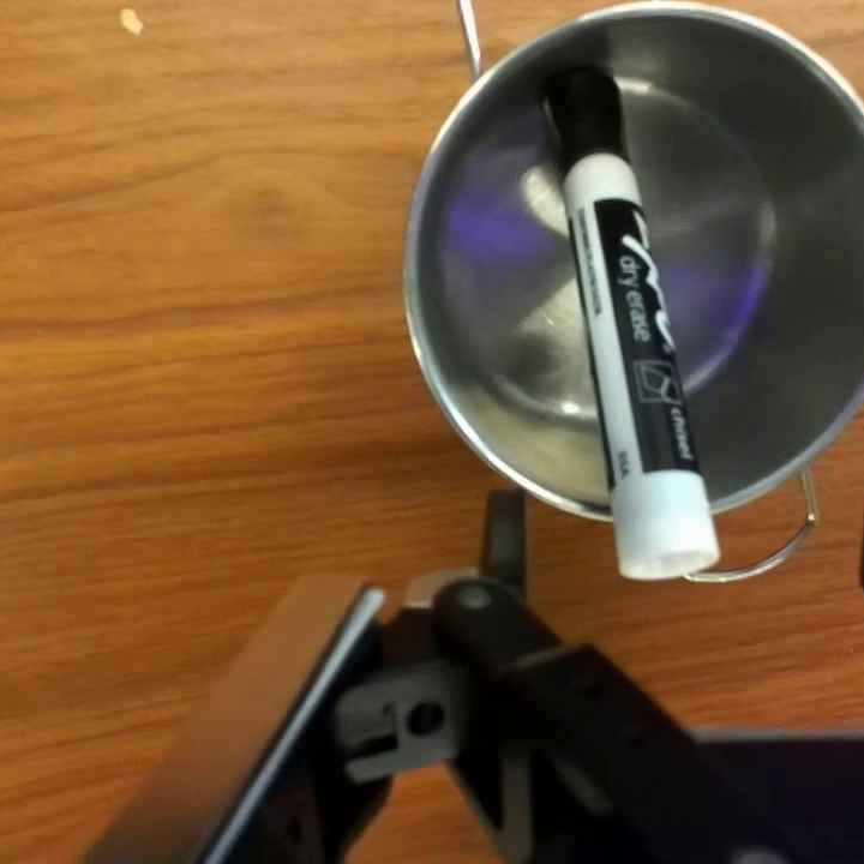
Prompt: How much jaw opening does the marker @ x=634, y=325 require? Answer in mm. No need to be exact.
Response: 13 mm.

